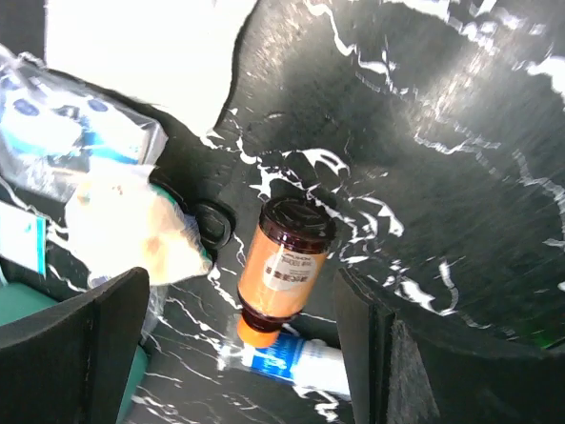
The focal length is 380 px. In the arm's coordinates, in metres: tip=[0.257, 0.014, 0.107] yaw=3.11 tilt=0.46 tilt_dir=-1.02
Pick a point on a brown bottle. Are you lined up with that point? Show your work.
Brown bottle: at (294, 231)
Going straight down, the gripper lands at: (274, 209)
Gap right in the picture ~ 0.013 m
Gap up in the picture ~ -0.007 m
Picture right, in the arm's axes = (cos(yaw), sin(yaw)) = (cos(3.11), sin(3.11)) = (-1.000, 0.032)
Picture up, in the arm's axes = (-sin(yaw), cos(yaw)) = (-0.032, -1.000)
Move = gap right * picture right + gap up * picture up = 0.013 * (-1.000, 0.032) + (-0.007) * (-0.032, -1.000) = (-0.013, 0.007) m
New position = tip + move = (0.257, 0.014) + (-0.013, 0.007) = (0.244, 0.021) m
Length of the move = sqrt((-0.013)**2 + 0.007**2) = 0.015 m
Lined up (within 0.02 m)? 0.015 < 0.02, so yes
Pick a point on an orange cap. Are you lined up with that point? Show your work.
Orange cap: at (261, 340)
Going straight down, the gripper lands at: (274, 209)
Gap right in the picture ~ -0.005 m
Gap up in the picture ~ -0.094 m
Picture right, in the arm's axes = (cos(yaw), sin(yaw)) = (cos(3.11), sin(3.11)) = (-1.000, 0.032)
Picture up, in the arm's axes = (-sin(yaw), cos(yaw)) = (-0.032, -1.000)
Move = gap right * picture right + gap up * picture up = -0.005 * (-1.000, 0.032) + (-0.094) * (-0.032, -1.000) = (0.008, 0.094) m
New position = tip + move = (0.257, 0.014) + (0.008, 0.094) = (0.265, 0.108) m
Length of the move = sqrt(0.008**2 + 0.094**2) = 0.094 m
Lined up (within 0.02 m)? 0.094 >= 0.02, so no
